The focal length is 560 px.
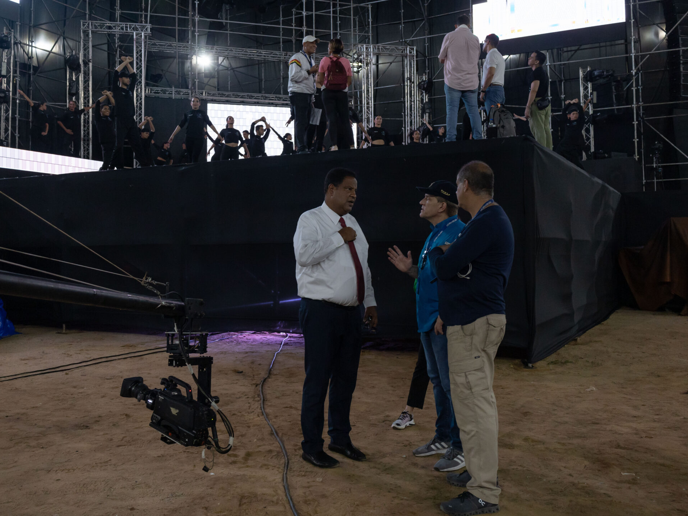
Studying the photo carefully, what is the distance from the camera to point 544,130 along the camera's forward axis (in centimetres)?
799

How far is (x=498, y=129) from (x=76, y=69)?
11501 millimetres

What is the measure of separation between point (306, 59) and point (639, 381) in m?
5.77

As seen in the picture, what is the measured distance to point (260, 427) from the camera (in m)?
3.91

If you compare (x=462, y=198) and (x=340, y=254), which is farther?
(x=340, y=254)

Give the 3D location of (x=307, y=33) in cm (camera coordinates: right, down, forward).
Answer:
(-123, -748, 1864)

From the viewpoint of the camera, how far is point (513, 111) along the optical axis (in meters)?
16.0

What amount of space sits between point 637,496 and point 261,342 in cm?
518

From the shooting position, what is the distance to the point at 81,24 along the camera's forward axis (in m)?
14.9

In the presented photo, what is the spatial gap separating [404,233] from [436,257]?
3.57 m

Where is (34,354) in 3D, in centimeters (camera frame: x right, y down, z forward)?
(-363, 114, 645)

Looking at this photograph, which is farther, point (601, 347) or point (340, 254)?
point (601, 347)

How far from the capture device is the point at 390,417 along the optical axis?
13.8ft

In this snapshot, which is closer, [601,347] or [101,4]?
[601,347]

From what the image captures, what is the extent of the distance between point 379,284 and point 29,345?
14.9 ft

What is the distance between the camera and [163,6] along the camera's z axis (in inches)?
756

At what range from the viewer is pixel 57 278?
8423 millimetres

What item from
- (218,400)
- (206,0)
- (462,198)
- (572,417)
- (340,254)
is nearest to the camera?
(218,400)

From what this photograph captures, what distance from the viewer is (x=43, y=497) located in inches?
107

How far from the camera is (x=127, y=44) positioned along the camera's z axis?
16.0 m

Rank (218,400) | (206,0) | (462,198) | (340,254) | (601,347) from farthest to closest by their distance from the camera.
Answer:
(206,0), (601,347), (340,254), (462,198), (218,400)

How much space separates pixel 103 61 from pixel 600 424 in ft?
62.5

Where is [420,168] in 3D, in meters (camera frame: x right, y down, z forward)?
(0.86, -1.01, 6.33)
